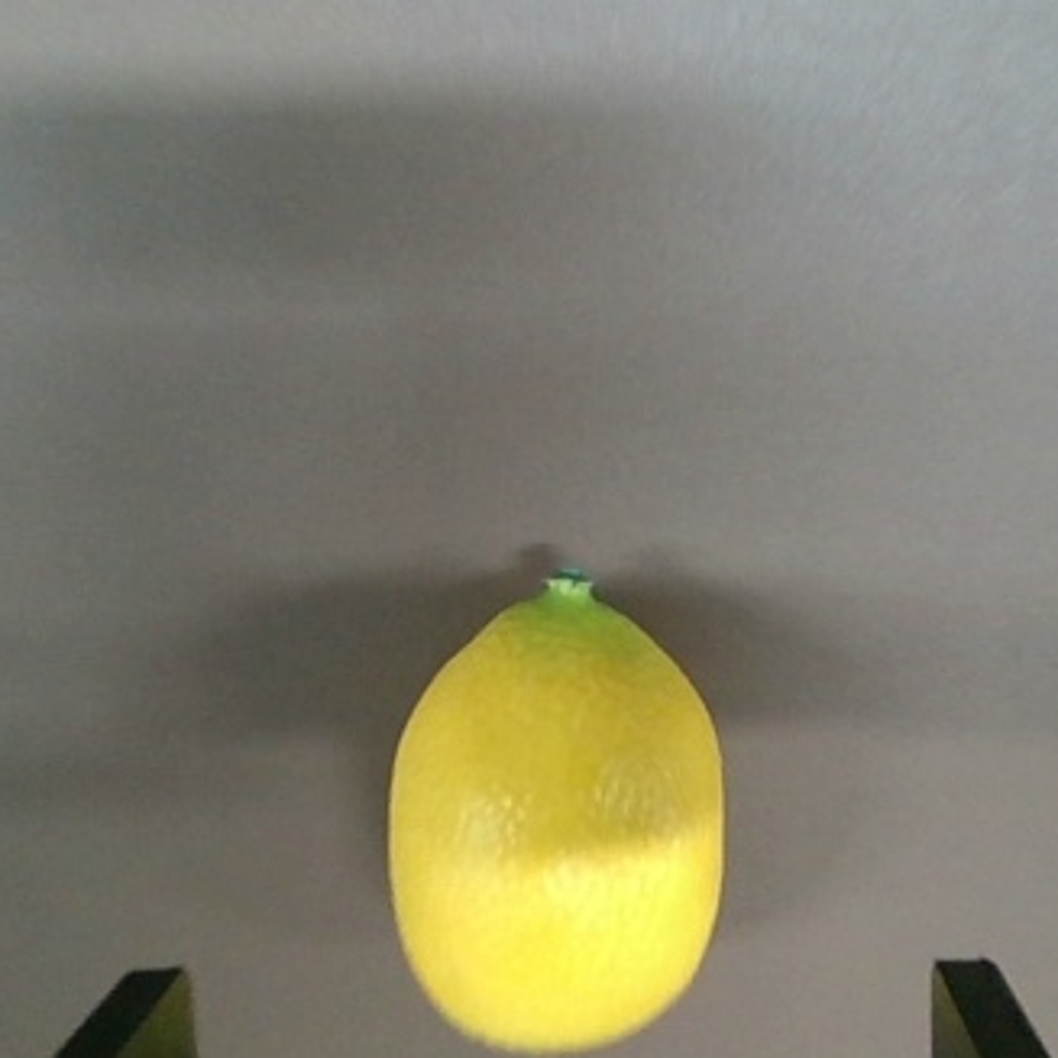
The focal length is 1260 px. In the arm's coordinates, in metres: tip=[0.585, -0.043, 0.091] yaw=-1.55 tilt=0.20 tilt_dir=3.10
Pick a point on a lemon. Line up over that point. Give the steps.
Lemon: at (558, 810)
Going straight down, the gripper lands at: (581, 813)
Offset right in the image: about -0.004 m
Offset up in the image: about 0.000 m
Image right, in the arm's axes = (cos(yaw), sin(yaw)) = (cos(-1.55), sin(-1.55)) = (0.021, -1.000)
Image up, in the arm's axes = (-sin(yaw), cos(yaw)) = (1.000, 0.021)
Move = offset right * image right + offset up * image up = -0.004 * (0.021, -1.000) + 0.000 * (1.000, 0.021) = (0.000, 0.004) m
Target = tip + move = (0.585, -0.043) + (0.000, 0.004) = (0.585, -0.039) m
Distance to move = sqrt(0.000^2 + 0.004^2) = 0.004 m
Lined up before the move (within 0.02 m)? 0.004 < 0.02, so yes
